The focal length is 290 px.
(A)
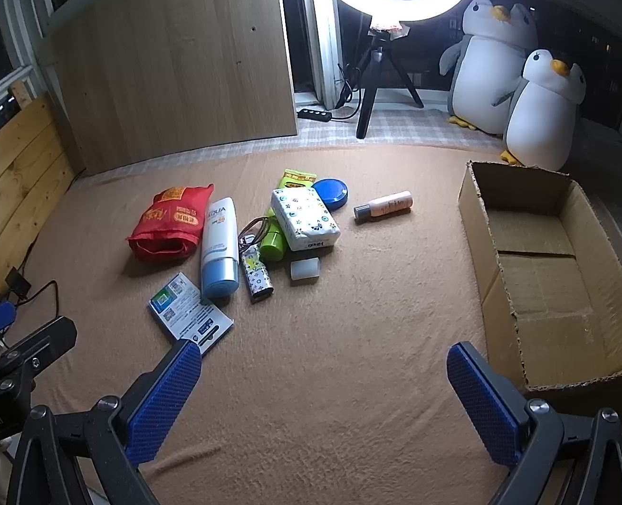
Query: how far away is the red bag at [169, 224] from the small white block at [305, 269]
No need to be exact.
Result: 18 centimetres.
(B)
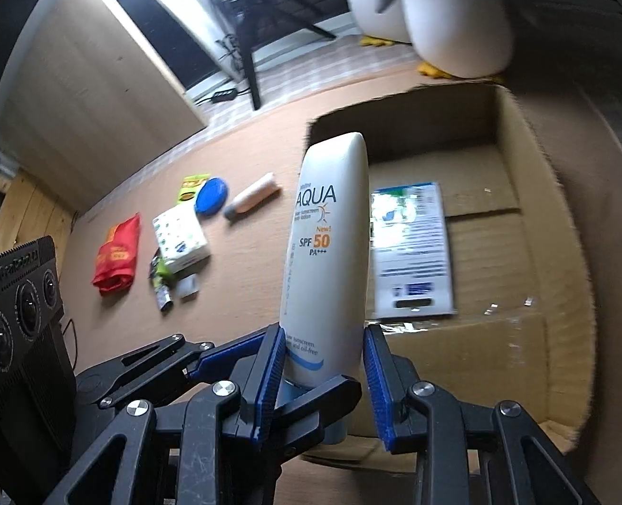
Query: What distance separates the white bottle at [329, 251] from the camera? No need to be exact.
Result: 11 centimetres.
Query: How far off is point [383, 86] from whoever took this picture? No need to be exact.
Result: 30 centimetres.
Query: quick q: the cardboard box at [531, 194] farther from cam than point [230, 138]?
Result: No.
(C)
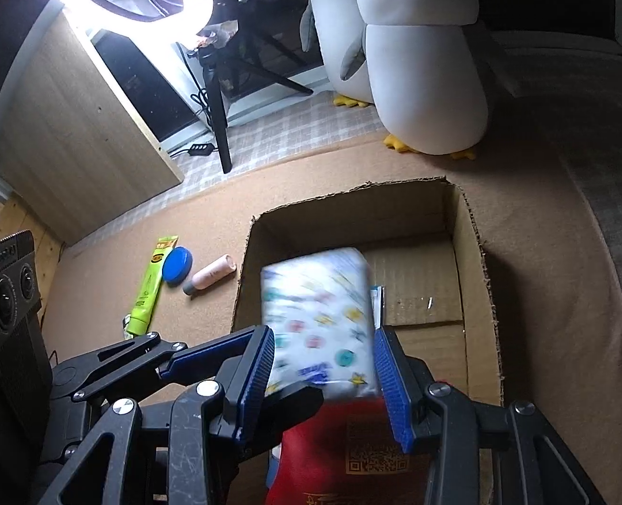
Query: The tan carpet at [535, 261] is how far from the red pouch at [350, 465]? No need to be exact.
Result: 20 centimetres.
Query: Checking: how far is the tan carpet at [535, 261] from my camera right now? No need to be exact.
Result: 19 centimetres.
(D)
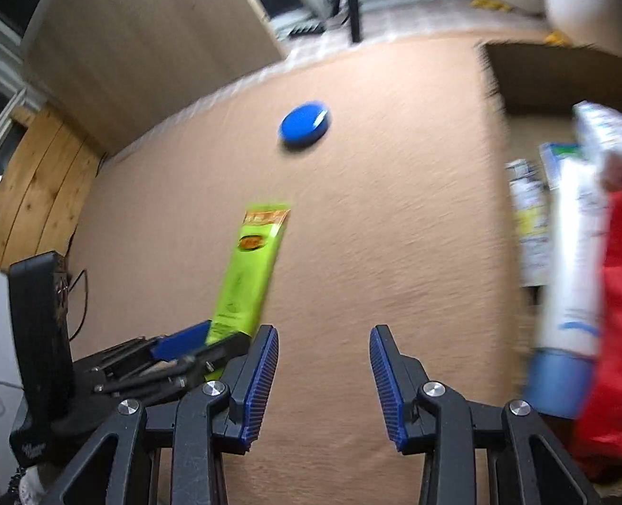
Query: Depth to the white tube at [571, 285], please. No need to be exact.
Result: 9 centimetres.
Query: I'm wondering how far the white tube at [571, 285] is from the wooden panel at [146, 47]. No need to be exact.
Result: 58 centimetres.
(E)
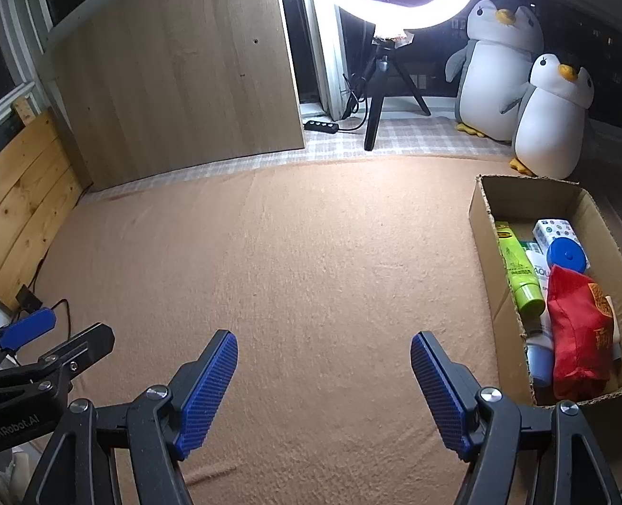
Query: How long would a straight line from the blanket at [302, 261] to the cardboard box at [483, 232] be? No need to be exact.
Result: 21 centimetres.
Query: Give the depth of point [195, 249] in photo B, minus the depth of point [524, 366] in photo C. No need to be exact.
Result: 15 centimetres.
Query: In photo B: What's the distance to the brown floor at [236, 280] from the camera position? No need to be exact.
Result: 28 centimetres.
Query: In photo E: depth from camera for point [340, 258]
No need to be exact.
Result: 33 centimetres.
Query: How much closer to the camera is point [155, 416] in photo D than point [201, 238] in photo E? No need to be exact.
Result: 33 centimetres.
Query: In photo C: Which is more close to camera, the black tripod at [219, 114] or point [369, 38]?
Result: Point [369, 38].
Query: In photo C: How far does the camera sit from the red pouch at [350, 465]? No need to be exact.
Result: 11 centimetres.
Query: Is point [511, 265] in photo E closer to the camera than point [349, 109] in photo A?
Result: Yes.
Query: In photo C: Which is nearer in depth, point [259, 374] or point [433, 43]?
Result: Point [259, 374].
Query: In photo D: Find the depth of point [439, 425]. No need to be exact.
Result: 6 centimetres.
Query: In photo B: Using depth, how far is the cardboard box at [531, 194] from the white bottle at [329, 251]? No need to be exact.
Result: 16 centimetres.
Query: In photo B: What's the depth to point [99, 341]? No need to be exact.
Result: 38 centimetres.
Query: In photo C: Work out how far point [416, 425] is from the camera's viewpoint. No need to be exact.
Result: 6 centimetres.
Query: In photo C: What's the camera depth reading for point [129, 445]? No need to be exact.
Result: 5 centimetres.
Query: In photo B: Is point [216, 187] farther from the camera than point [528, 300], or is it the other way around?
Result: Point [216, 187].
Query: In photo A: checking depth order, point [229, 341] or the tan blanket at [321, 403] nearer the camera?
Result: The tan blanket at [321, 403].
